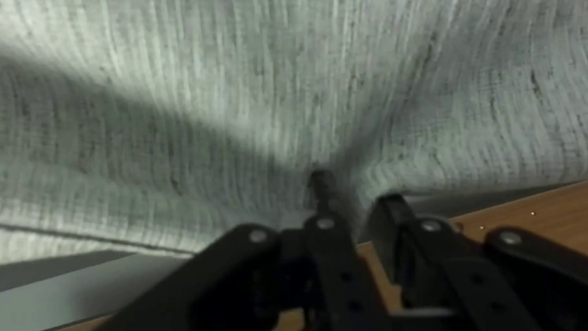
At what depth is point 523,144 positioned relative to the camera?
164 mm

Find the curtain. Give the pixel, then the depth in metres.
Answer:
[232,53], 0.148 metres

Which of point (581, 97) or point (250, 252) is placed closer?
point (250, 252)

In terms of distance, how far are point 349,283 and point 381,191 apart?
62 mm

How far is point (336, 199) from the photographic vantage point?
5.80 inches

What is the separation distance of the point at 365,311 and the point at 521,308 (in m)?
0.030

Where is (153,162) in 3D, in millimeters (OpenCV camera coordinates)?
(-47, -1, 155)

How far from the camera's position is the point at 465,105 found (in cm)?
16.7

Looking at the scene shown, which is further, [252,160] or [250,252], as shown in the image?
[252,160]

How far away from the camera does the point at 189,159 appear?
0.160 m

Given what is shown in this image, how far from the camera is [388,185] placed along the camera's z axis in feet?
0.512

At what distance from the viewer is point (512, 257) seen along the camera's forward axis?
12.0 centimetres

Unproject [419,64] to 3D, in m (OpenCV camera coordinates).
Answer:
(0.042, -0.034, 0.159)

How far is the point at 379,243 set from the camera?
156 millimetres

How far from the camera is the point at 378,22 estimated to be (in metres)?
0.149

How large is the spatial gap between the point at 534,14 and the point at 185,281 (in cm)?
14.0

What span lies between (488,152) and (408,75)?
37 mm
